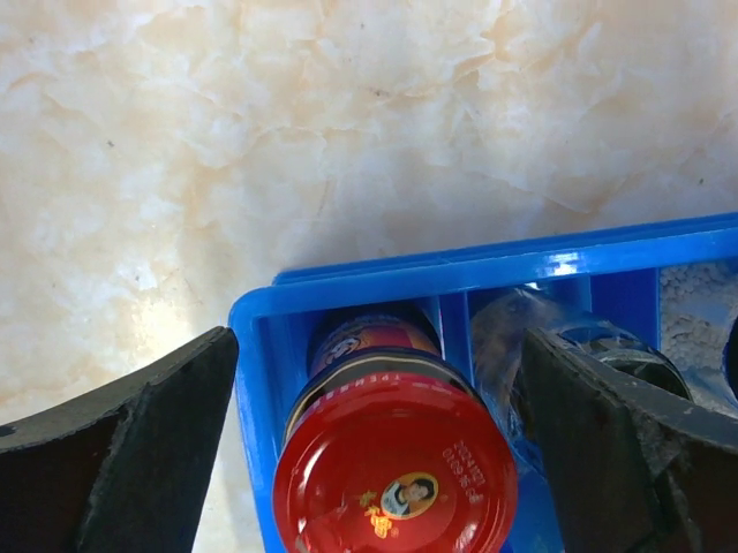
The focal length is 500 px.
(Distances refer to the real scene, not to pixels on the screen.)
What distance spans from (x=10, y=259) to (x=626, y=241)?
0.286m

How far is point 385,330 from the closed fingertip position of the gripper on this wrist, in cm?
2.9

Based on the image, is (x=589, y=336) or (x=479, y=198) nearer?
(x=589, y=336)

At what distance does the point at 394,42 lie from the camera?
0.247 meters

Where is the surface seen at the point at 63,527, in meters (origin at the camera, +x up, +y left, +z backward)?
(-0.034, 0.042, -0.068)

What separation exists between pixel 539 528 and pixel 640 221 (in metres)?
0.167

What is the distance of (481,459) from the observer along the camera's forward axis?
0.424 feet

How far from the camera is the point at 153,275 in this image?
258 millimetres

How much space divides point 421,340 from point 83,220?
18.7 centimetres

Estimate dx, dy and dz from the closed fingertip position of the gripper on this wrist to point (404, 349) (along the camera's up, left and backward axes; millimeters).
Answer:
(-3, -8, -3)

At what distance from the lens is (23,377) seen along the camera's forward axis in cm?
26.2

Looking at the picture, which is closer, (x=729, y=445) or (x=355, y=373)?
(x=729, y=445)

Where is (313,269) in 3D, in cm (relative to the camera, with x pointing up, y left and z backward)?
(0.4, 2.9, -26.0)

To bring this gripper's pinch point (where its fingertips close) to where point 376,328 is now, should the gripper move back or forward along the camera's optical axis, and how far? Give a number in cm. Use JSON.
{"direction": "forward", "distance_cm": 2.9}

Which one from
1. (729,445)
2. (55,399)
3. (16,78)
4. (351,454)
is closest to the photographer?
(729,445)

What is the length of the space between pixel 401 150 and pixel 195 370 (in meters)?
0.174

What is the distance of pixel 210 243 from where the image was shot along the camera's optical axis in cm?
25.7

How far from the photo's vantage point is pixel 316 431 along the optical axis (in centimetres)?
12.8

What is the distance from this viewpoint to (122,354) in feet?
0.864

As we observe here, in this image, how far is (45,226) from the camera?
0.826 ft

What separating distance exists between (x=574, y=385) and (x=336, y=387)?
0.197ft

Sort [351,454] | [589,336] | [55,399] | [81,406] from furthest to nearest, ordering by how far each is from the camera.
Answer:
[55,399]
[589,336]
[351,454]
[81,406]

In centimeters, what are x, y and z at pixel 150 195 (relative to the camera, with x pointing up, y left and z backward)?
(4.1, 11.0, -25.2)

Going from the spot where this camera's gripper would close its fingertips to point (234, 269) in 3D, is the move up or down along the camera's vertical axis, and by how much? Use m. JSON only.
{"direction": "up", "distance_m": 0.023}

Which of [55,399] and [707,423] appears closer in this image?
[707,423]

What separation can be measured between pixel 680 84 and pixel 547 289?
12.9cm

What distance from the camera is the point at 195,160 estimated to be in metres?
0.251
